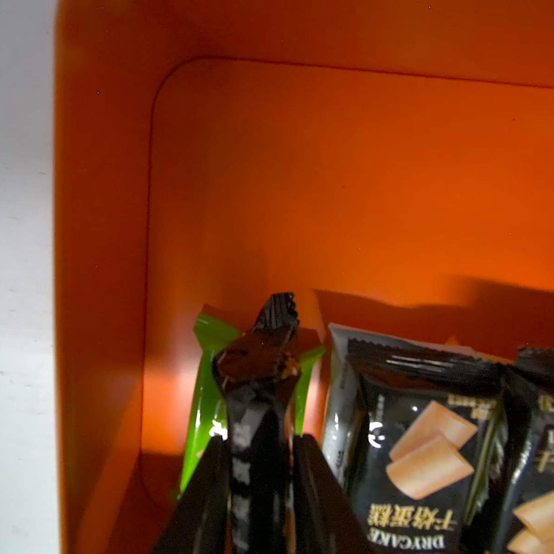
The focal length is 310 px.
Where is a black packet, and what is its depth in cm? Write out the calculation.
Position in the image: (429, 393)
Edge pixels: (355, 445), (485, 450)
Size in the image = sqrt((485 - 355)^2 + (450 - 445)^2) = 130 px
True size ≈ 4.4 cm
Depth = focal length * true size / size in the image = 310 * 4.4 / 130 = 10.5 cm
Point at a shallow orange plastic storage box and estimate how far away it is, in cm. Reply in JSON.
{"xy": [444, 166], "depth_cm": 11.9}
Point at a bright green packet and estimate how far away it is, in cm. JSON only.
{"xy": [213, 333], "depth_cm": 12.4}
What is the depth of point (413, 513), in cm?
10.9
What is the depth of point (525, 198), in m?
0.12
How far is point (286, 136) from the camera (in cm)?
11.9
